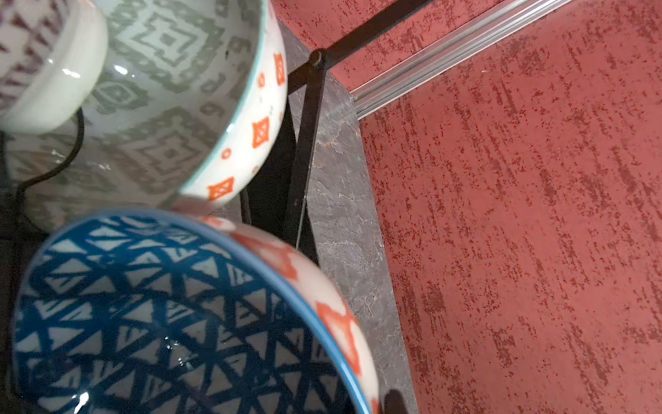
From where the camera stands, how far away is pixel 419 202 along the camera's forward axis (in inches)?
20.22

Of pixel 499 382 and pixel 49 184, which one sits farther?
pixel 499 382

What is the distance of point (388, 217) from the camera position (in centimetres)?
53.9

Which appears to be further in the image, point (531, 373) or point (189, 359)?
point (531, 373)

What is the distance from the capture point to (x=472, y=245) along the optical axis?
45.3cm

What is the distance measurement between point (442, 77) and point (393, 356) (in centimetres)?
40.9

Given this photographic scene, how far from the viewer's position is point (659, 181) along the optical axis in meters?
0.351

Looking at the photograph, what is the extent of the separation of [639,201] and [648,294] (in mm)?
99

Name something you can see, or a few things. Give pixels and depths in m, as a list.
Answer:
- blue-triangle bowl (183, 354): 0.128 m
- grey-green bowl (173, 63): 0.177 m

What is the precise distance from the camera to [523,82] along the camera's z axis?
1.524 feet

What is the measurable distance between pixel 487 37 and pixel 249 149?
0.514m

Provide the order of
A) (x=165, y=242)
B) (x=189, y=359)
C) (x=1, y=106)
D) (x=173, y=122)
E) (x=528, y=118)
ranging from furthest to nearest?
(x=528, y=118), (x=173, y=122), (x=189, y=359), (x=165, y=242), (x=1, y=106)

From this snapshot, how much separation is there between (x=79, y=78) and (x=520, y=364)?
468 mm

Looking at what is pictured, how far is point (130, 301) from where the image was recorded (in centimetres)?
12.1

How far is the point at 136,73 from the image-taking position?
17.6 centimetres

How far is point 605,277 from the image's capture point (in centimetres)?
35.9

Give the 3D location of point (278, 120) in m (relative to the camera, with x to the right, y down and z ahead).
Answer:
(-0.018, -0.029, 0.127)

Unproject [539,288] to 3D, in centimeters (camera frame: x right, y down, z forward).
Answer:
(26.2, 9.6, 39.4)
